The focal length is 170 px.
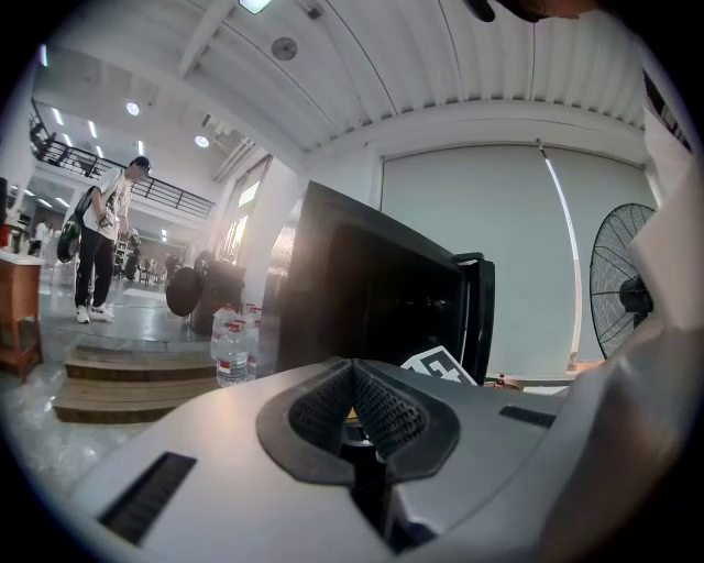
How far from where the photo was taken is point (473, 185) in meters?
1.270

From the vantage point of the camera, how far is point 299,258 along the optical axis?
0.147m

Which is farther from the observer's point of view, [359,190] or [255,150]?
[255,150]

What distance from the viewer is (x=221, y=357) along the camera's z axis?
106.5 centimetres

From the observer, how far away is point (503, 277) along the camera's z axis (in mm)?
1078

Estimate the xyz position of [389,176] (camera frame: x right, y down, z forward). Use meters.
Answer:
(0.443, -1.212, 1.746)

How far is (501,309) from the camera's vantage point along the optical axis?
3.465 feet

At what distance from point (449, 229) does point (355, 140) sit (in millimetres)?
1573

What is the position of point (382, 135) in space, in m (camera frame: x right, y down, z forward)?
(0.354, -1.693, 1.582)

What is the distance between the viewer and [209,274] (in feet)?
5.292

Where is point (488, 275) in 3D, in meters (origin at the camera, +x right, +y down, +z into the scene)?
(0.303, -0.010, 0.309)

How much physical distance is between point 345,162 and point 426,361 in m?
2.289

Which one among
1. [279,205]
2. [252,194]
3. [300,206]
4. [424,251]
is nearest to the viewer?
[300,206]

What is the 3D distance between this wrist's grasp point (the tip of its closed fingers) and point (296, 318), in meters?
0.069

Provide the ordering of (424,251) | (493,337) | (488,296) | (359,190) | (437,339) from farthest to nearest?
(359,190), (493,337), (437,339), (488,296), (424,251)

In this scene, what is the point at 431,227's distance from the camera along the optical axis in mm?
1440

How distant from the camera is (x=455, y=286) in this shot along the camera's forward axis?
0.340 meters

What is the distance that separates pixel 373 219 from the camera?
20.0cm

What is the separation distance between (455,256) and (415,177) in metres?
1.714

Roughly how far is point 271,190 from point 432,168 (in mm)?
2671

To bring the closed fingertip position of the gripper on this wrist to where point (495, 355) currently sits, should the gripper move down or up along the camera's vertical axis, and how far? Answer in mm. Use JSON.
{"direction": "down", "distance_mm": 555}

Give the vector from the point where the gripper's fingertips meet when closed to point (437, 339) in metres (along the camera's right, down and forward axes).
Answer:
(0.190, 0.085, 0.241)

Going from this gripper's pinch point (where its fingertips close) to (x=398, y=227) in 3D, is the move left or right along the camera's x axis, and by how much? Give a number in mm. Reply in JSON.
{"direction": "right", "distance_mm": 58}

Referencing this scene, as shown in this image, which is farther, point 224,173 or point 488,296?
point 224,173

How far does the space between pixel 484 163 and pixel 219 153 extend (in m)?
8.052

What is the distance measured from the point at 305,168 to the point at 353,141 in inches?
35.13

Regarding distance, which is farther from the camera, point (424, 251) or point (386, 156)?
point (386, 156)
